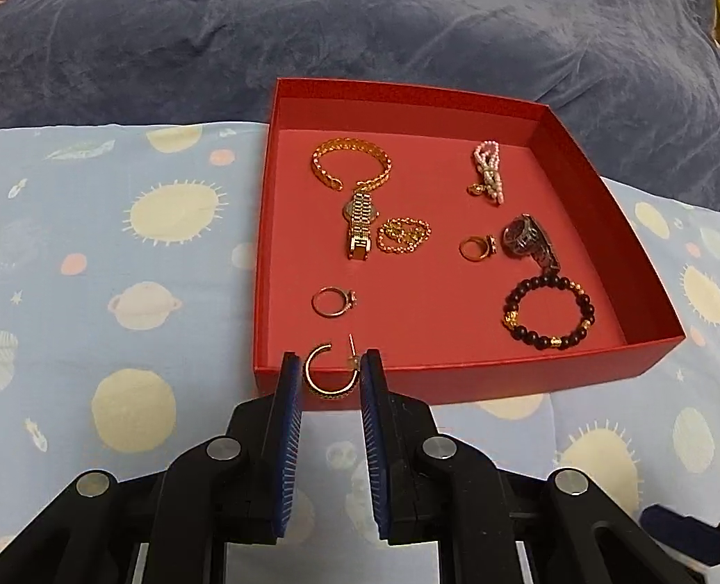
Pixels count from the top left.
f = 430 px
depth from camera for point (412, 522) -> The depth is 6.9 cm.
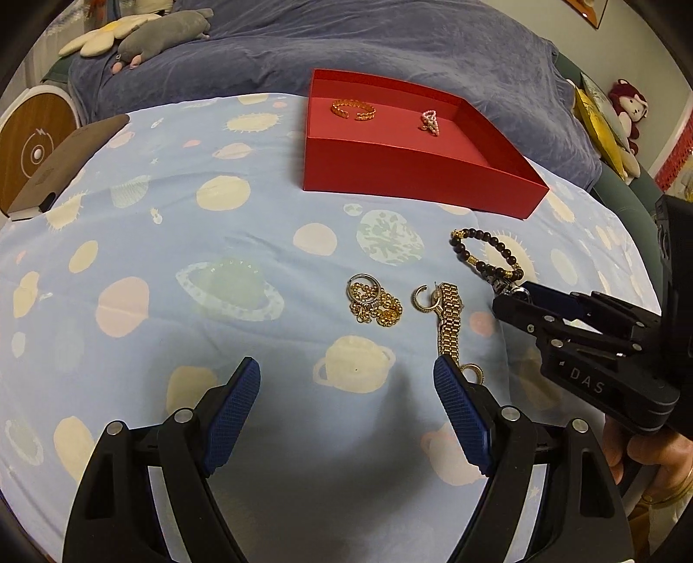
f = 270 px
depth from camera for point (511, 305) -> The depth is 15.4 cm.
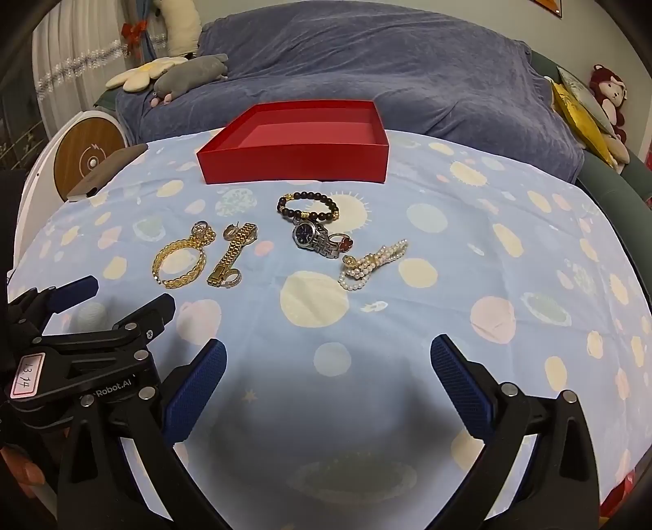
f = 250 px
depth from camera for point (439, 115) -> The depth is 69.2 cm.
